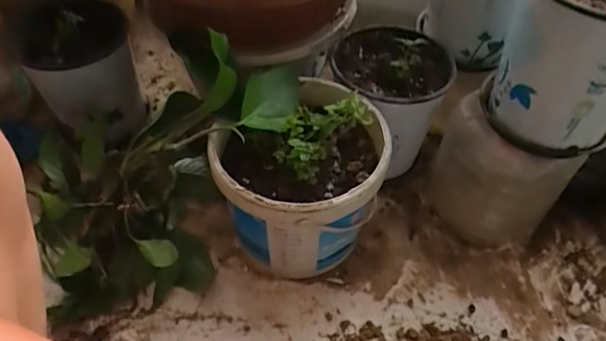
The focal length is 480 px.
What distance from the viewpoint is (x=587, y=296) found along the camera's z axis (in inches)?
24.52

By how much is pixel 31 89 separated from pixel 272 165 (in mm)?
445

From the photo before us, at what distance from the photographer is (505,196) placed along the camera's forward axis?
0.596 metres

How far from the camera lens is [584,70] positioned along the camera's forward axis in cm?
44.2

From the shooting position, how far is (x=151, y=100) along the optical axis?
862 millimetres

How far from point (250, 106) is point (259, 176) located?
0.278ft

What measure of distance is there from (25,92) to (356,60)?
20.73 inches

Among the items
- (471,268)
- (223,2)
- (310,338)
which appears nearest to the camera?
(223,2)

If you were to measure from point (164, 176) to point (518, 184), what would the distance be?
442 millimetres

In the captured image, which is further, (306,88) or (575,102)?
(306,88)

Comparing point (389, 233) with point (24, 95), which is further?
point (24, 95)

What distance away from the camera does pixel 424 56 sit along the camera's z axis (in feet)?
2.041

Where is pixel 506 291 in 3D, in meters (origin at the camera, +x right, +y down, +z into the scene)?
(0.264, 0.157, 0.629)

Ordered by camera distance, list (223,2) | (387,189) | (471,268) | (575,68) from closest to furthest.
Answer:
(575,68) → (223,2) → (471,268) → (387,189)

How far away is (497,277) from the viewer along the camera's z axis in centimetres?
64.0

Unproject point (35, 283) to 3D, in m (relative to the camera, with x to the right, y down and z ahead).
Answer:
(-0.167, 0.071, 0.302)

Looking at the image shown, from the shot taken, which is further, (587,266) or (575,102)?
(587,266)

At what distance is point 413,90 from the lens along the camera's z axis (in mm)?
620

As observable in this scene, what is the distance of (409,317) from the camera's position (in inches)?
23.83

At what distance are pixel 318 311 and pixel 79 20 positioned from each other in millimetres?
510

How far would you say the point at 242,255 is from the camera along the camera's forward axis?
649 millimetres

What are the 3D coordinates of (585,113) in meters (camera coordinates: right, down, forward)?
(0.277, -0.056, 0.477)

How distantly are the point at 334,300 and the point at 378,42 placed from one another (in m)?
0.354
